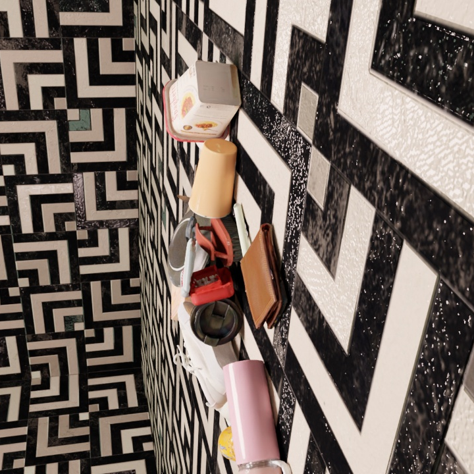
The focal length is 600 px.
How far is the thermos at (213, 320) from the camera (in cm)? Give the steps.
Edge pixels: (190, 322), (243, 322)
Physical span across the view ≈ 9.7 cm
Span in pixels = 243 - 190 = 53 px
Distance from the camera = focal length · physical span / span in pixels = 600 · 9.7 / 53 = 109.8 cm
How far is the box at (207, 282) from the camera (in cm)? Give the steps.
Edge pixels: (180, 291), (231, 278)
Physical span across the view ≈ 9.4 cm
Span in pixels = √((231 - 180)² + (291 - 278)²) = 53 px
Distance from the camera = focal length · physical span / span in pixels = 600 · 9.4 / 53 = 106.4 cm
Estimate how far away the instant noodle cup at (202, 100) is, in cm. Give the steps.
Edge pixels: (201, 60), (201, 142)
Physical span across the view ≈ 13.8 cm
Span in pixels = 142 - 60 = 82 px
Distance from the camera = focal length · physical span / span in pixels = 600 · 13.8 / 82 = 101.0 cm
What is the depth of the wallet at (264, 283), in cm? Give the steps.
Edge pixels: (256, 235), (273, 327)
Physical span across the view ≈ 13.2 cm
Span in pixels = √((273 - 256)² + (327 - 235)²) = 94 px
Distance from the camera = focal length · physical span / span in pixels = 600 · 13.2 / 94 = 84.3 cm
